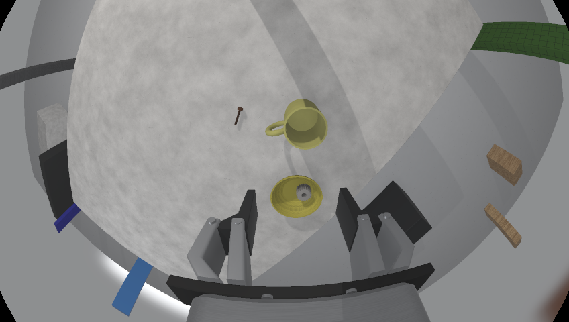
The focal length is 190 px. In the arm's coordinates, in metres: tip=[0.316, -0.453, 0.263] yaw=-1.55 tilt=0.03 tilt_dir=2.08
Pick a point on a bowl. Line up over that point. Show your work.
Bowl: at (289, 200)
Spot straight below the gripper: (291, 116)
Gap right in the picture ≈ -0.003 m
Gap up in the picture ≈ -0.210 m
Picture right, in the arm's axes = (cos(yaw), sin(yaw)) = (cos(-1.55), sin(-1.55)) = (0.021, -1.000)
Picture up, in the arm's axes = (-sin(yaw), cos(yaw)) = (1.000, 0.021)
Move = gap right × picture right + gap up × picture up = -0.003 × (0.021, -1.000) + (-0.210) × (1.000, 0.021) = (-0.210, -0.001) m
New position = tip + move = (0.316, -0.453) + (-0.210, -0.001) = (0.106, -0.454) m
Length of the move = √((-0.210)² + (-0.001)²) = 0.210 m
Lined up already (within 0.02 m)? 0.210 ≥ 0.02, so no
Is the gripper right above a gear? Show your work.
Gear: at (303, 192)
Spot straight below the gripper: (291, 116)
Gap right in the picture ≈ 0.028 m
Gap up in the picture ≈ -0.167 m
Picture right, in the arm's axes = (cos(yaw), sin(yaw)) = (cos(-1.55), sin(-1.55)) = (0.021, -1.000)
Picture up, in the arm's axes = (-sin(yaw), cos(yaw)) = (1.000, 0.021)
Move = gap right × picture right + gap up × picture up = 0.028 × (0.021, -1.000) + (-0.167) × (1.000, 0.021) = (-0.166, -0.032) m
New position = tip + move = (0.316, -0.453) + (-0.166, -0.032) = (0.150, -0.485) m
Length of the move = √((-0.166)² + (-0.032)²) = 0.169 m
Lined up (within 0.02 m)? 0.169 ≥ 0.02, so no
